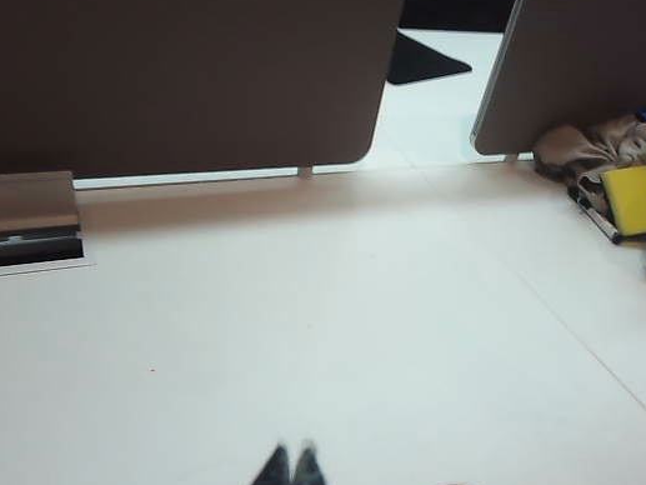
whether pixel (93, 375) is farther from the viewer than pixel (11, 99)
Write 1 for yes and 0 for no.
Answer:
0
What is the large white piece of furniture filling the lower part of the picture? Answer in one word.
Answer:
table
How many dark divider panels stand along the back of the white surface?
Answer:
two panels
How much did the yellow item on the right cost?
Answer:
can't tell from the photo
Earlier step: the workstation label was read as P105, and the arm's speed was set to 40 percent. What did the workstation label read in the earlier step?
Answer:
P105
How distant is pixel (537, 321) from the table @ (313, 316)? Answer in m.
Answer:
0.274 m
